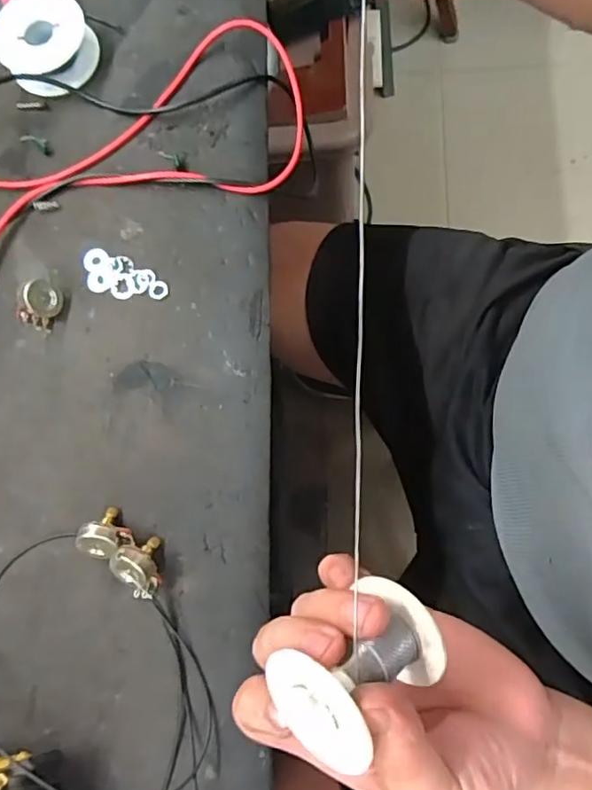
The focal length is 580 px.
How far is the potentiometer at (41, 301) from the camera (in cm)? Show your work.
Endpoints: (41, 278), (41, 330)
Real span: about 3.2 cm
Span in pixels = 330 - 278 = 52 px
Distance from the camera = focal length * real span / span in pixels = 580 * 3.2 / 52 = 35.7 cm
